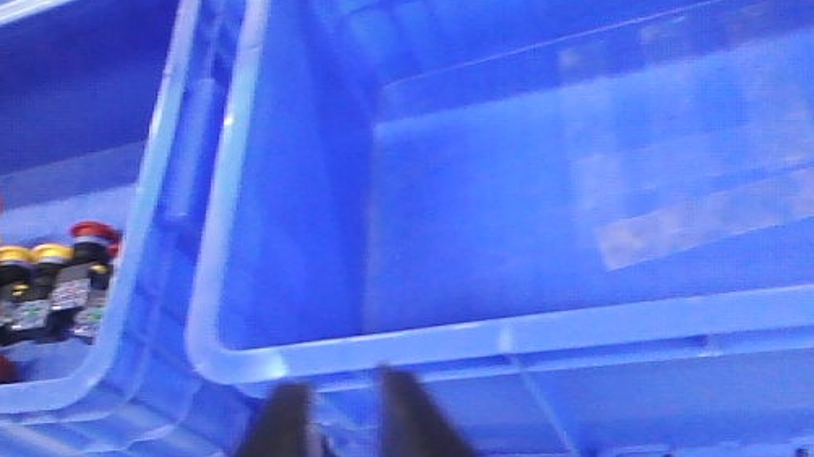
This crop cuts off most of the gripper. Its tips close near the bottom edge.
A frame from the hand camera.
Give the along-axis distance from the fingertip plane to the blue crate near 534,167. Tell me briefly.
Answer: 41.3cm along the approach axis.
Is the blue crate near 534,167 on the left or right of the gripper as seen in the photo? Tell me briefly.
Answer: Right, judging by the image.
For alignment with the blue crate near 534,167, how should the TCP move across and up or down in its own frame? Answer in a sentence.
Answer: Go 13.0cm right and 8.4cm down.
